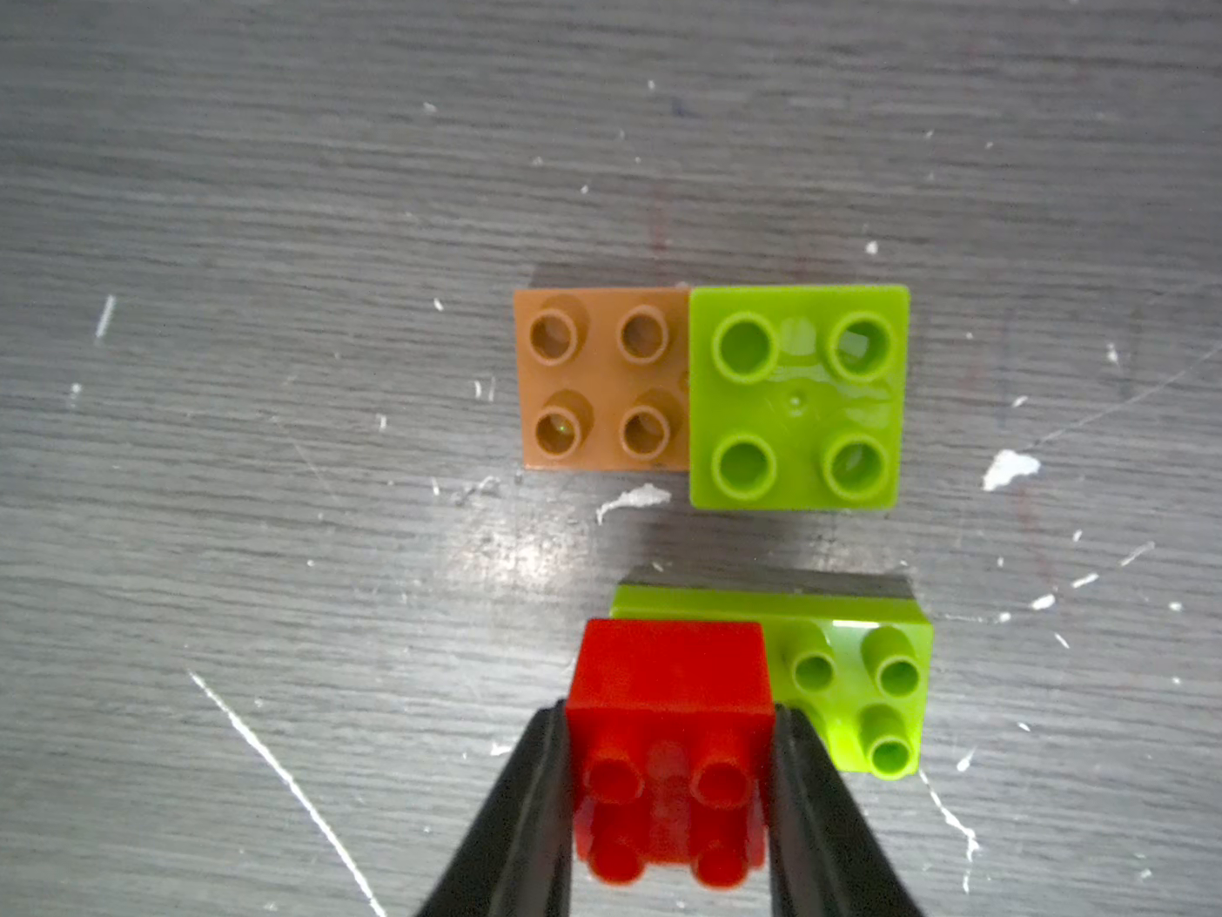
1. open gripper how much for the lime green square brick at [800, 394]? A rough figure will do. Spell it out.
three centimetres
2. Of the two, the tan square brick at [600, 379] and the lime green square brick at [800, 394], which one is farther back?
the tan square brick
3. Compute the norm of the vector from the red brick at [667, 664] to the lime green square brick at [800, 394]. A rough figure will do. Spell it out.
five centimetres
4. Find the distance between the red brick at [667, 664] and the camera. A rough figure will do. Spell it out.
ten centimetres
